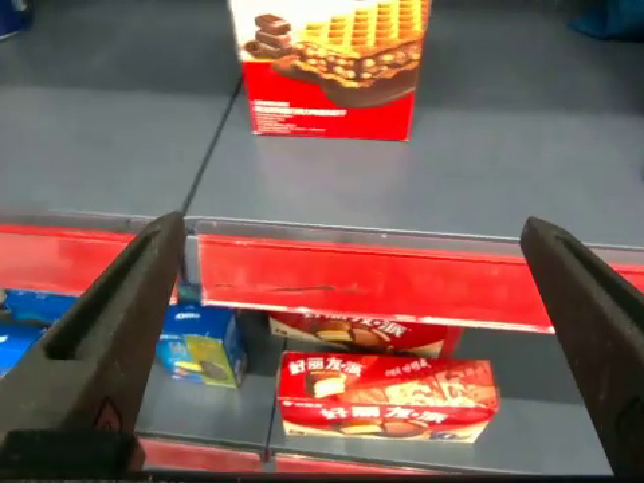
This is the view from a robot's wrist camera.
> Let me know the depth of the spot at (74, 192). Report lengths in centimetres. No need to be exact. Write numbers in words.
twenty-six centimetres
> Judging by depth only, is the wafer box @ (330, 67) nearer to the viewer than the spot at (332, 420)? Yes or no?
yes
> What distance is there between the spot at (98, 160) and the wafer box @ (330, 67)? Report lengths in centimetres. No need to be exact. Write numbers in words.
sixteen centimetres
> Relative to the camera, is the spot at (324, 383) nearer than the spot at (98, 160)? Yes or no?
no
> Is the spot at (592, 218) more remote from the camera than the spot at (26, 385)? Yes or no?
yes
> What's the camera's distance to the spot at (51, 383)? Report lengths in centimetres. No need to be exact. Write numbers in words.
seven centimetres
